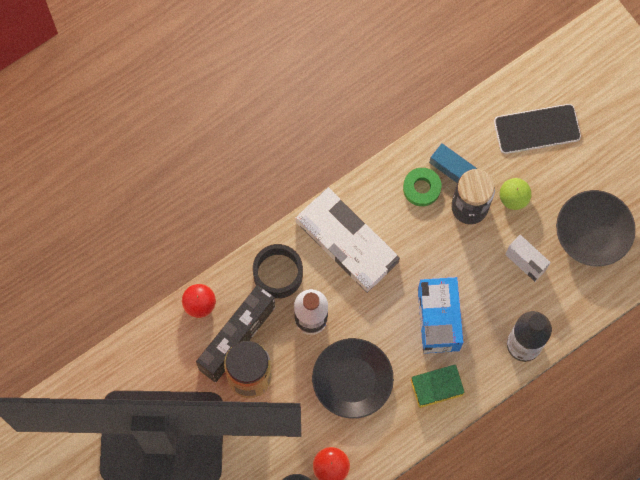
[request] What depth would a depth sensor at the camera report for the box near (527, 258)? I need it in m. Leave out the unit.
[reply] 3.13
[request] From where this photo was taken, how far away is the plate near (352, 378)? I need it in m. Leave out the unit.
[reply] 3.13
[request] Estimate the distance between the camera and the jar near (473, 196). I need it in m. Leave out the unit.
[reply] 3.09
